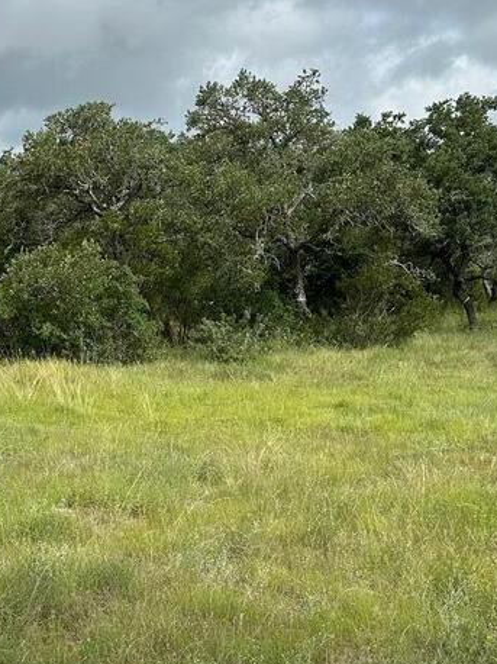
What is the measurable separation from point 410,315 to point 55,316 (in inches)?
414

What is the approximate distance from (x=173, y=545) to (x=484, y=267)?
24.2 meters

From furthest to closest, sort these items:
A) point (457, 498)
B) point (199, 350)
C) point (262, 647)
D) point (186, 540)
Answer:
point (199, 350) > point (457, 498) > point (186, 540) > point (262, 647)

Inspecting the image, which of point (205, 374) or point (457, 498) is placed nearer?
point (457, 498)

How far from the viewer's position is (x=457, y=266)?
28835mm

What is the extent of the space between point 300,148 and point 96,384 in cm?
1340

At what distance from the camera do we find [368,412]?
1281 centimetres

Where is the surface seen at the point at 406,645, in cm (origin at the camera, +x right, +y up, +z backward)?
(82, -166, -449)

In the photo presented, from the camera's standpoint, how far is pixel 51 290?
18.4 meters

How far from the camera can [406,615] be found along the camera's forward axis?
4.93m

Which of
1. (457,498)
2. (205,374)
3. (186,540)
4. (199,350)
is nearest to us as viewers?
(186,540)

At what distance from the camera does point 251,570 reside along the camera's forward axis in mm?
5699

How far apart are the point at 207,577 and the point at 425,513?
244cm

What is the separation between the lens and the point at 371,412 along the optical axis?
1282 cm

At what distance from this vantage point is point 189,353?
820 inches

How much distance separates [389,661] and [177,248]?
17.8 meters

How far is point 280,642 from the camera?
4421 millimetres

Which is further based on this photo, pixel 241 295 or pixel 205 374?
pixel 241 295

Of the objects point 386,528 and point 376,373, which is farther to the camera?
point 376,373

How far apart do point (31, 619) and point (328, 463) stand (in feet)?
15.9

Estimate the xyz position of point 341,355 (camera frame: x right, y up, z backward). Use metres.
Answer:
(2.17, -0.59, -20.40)

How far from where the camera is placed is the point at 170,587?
522 cm

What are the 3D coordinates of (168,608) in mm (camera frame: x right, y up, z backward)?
(-477, -1635, -4862)
